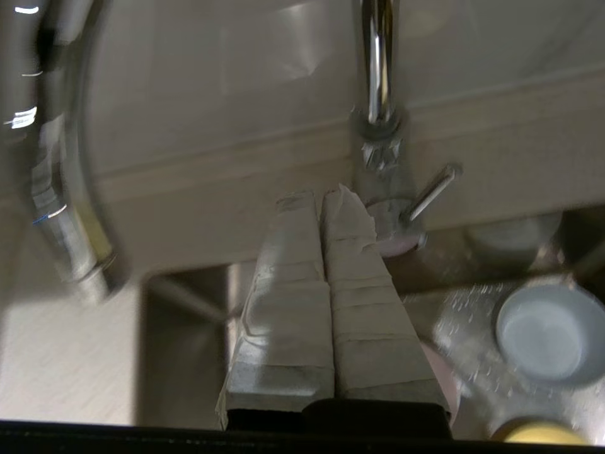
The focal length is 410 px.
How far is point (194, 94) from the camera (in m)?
0.338
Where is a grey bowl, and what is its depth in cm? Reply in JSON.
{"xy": [554, 330], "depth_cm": 48.6}
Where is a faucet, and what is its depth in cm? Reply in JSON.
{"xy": [375, 75], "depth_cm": 24.3}
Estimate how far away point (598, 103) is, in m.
0.363
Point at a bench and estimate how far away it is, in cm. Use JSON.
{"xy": [534, 170], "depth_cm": 36.5}
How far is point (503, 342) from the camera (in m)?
0.504
